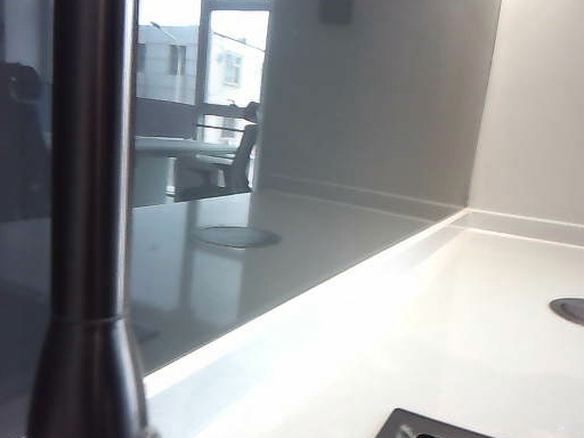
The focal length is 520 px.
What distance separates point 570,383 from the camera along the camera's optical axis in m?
0.49

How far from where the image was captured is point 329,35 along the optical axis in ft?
1.59

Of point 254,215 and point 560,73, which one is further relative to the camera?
point 560,73

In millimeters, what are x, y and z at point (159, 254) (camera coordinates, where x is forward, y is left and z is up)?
(329, 82, -23)

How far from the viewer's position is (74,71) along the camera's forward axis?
15.5 centimetres

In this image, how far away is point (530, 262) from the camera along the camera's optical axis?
1.03 metres

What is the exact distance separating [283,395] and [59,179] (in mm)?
306

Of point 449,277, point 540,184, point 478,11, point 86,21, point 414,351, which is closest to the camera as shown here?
point 86,21

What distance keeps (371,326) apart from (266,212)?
0.761ft

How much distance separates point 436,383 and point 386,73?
0.37 metres

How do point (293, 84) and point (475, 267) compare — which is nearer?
point (293, 84)

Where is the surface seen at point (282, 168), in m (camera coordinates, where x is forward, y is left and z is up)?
(0.448, 0.008, 0.044)

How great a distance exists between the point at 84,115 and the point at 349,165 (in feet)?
1.45

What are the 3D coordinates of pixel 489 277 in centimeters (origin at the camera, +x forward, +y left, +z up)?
(88.2, -34.6, -10.2)

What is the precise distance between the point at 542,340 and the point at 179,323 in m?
0.45

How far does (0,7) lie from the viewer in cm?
21.9

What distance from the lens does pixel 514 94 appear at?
3.900 feet

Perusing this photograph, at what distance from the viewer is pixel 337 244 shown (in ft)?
1.91

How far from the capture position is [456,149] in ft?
3.45

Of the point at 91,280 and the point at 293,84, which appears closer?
the point at 91,280

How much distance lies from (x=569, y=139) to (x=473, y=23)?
380 millimetres

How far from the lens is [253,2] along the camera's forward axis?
1.240 feet

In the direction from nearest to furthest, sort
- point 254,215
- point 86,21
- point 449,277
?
1. point 86,21
2. point 254,215
3. point 449,277
